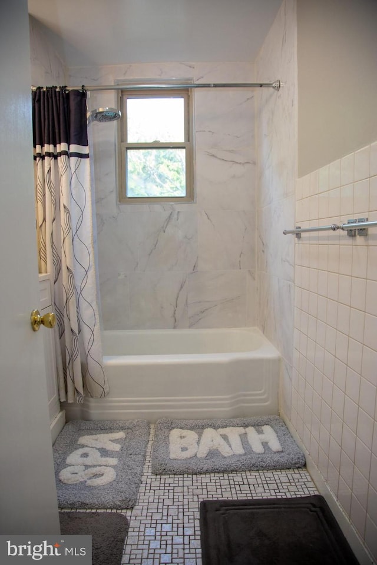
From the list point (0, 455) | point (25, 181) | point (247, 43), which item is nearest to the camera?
point (0, 455)

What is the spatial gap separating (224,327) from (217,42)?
2147 millimetres

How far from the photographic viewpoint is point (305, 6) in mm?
1771

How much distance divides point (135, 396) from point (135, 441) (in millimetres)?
289

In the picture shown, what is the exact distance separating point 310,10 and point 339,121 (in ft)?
2.27

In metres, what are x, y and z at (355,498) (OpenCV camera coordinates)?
(0.62, 0.80, 1.25)

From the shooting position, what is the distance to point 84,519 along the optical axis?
1.42m

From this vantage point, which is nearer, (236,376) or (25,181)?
(25,181)

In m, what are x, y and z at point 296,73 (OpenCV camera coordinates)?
(0.58, -1.12, 1.81)

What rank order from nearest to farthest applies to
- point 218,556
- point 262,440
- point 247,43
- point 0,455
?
point 0,455 < point 218,556 < point 262,440 < point 247,43

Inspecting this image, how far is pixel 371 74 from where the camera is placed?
145 centimetres

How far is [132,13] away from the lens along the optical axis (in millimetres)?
2049

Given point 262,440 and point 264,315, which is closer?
point 262,440

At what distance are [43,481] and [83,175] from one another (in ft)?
5.30

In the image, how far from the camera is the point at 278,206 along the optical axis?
7.07ft

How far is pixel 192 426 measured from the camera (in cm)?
207

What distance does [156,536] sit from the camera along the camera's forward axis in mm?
1344

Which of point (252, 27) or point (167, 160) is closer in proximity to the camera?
point (252, 27)

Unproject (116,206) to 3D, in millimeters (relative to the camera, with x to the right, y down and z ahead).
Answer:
(-588, -622, 2766)

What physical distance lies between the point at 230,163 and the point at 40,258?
1627 millimetres

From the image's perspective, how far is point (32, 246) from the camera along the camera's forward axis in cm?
99

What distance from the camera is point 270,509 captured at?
4.76 ft

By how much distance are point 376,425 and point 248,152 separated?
223 centimetres
